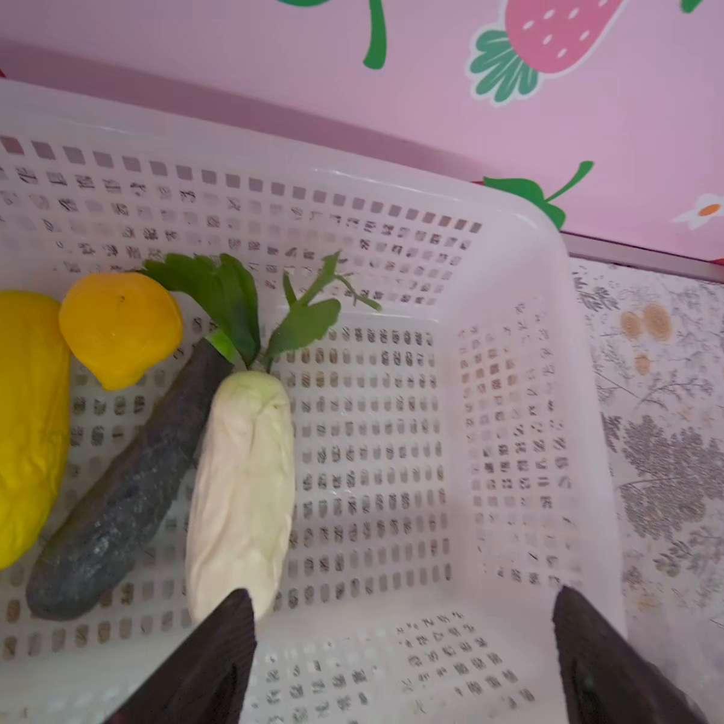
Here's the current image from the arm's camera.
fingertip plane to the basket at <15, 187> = 5.3 inches
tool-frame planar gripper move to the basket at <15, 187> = left by 6.7 inches, up by 3.1 inches
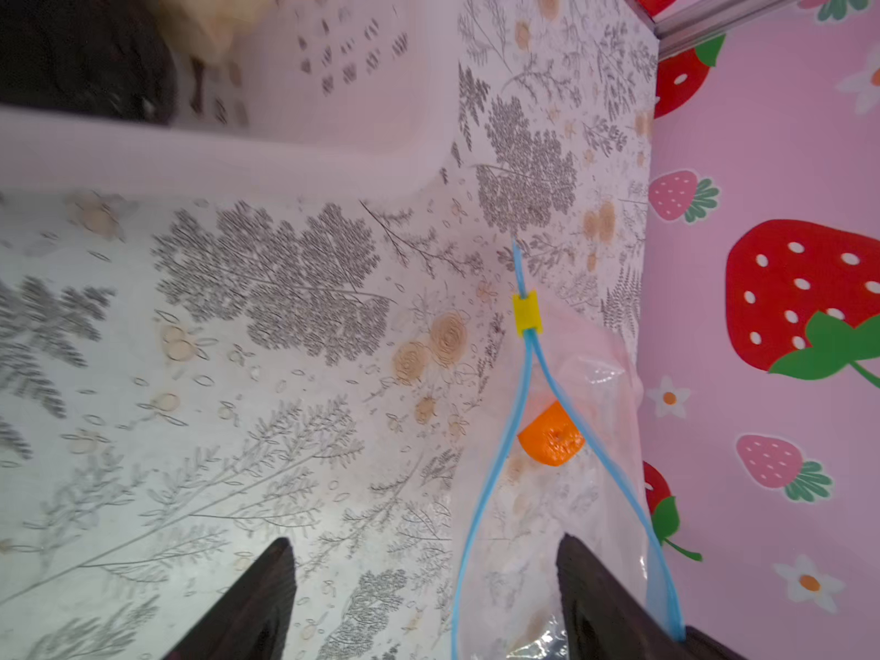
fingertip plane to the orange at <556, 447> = 8.5 inches
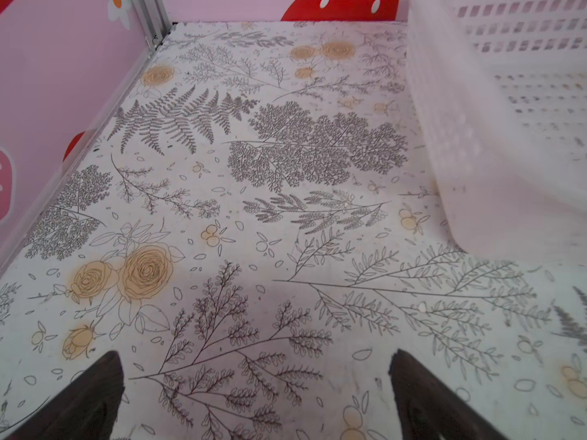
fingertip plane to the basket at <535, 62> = 8.9 inches
